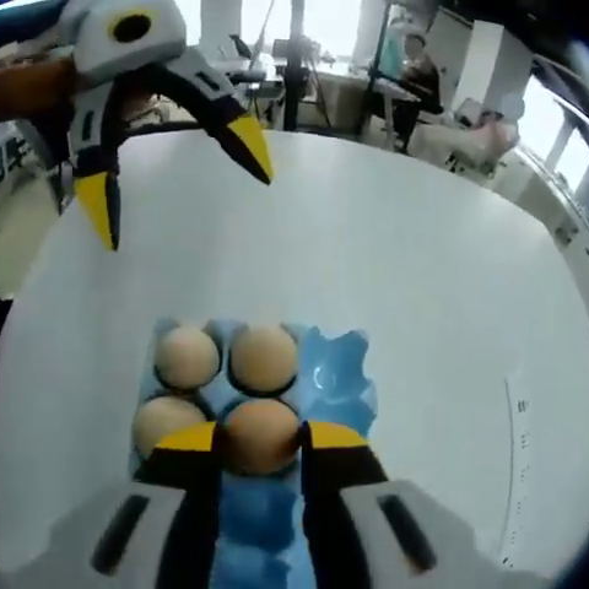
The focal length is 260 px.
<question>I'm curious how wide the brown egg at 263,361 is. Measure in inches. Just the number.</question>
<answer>1.5</answer>
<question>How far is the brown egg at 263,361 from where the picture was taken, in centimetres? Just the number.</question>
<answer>13.9</answer>
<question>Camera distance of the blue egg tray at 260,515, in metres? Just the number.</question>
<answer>0.103</answer>
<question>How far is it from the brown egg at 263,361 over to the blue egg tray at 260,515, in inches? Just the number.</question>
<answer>3.5</answer>
